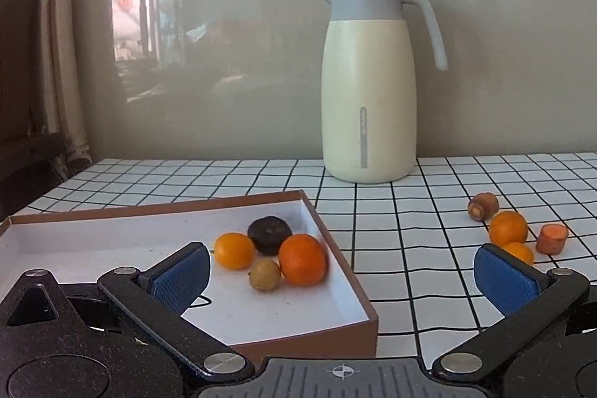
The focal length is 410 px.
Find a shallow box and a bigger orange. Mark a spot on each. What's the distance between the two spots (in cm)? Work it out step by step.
Shallow box: pixel (249, 313), depth ≈ 28.6 cm
Bigger orange: pixel (303, 262), depth ≈ 30.4 cm
Difference across the image ≈ 5.6 cm
Depth difference = 30.4 - 28.6 = 1.8 cm
Total distance = √(difference across the image² + depth difference²) = √(5.6² + 1.8²) = 5.9 cm
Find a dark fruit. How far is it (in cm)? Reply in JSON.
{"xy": [267, 233], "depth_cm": 36.6}
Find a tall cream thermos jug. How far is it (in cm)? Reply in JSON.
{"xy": [369, 69], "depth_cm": 50.4}
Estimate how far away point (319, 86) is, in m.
0.655
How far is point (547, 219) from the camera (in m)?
0.415
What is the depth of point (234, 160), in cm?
65.4
